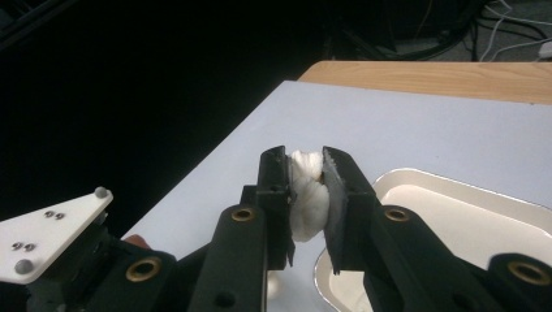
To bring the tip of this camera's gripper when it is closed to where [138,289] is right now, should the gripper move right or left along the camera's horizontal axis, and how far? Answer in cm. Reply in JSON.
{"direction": "left", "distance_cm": 3.4}

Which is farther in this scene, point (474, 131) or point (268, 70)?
point (268, 70)

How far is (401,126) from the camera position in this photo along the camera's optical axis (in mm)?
347

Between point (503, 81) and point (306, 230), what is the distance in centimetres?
38.6

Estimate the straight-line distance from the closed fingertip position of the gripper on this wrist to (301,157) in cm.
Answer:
0.9

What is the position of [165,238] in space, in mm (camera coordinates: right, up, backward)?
(-161, -122, -415)

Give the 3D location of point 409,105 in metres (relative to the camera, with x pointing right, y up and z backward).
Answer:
(0.173, 0.065, -0.365)

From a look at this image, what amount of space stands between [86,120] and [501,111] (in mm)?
853

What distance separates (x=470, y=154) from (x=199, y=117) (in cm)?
78.6

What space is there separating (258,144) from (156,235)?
21.1cm

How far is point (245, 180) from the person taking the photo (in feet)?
1.38

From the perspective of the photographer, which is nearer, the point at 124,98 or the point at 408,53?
the point at 124,98

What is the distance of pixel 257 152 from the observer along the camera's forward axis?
45.7cm

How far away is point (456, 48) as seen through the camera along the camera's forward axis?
1345 mm

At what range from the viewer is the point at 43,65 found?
0.67m

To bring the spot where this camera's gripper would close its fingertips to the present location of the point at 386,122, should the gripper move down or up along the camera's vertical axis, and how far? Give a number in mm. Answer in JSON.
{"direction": "up", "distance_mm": 49}

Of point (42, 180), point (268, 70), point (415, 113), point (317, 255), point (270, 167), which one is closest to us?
point (270, 167)

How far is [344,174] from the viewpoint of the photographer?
85 mm

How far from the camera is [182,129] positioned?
0.89 m

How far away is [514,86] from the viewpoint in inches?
13.00

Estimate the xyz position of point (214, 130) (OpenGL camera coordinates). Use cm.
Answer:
(-20.5, 8.4, -94.9)

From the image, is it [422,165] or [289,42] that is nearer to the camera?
[422,165]

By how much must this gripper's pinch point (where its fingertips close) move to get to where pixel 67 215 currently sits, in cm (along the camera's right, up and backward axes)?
(-13.0, -2.8, -5.1)

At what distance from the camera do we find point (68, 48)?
0.69m

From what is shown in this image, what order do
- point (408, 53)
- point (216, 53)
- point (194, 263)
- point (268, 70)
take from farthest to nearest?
1. point (408, 53)
2. point (268, 70)
3. point (216, 53)
4. point (194, 263)

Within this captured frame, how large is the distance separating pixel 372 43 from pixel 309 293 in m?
1.47

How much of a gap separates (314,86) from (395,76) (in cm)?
13.6
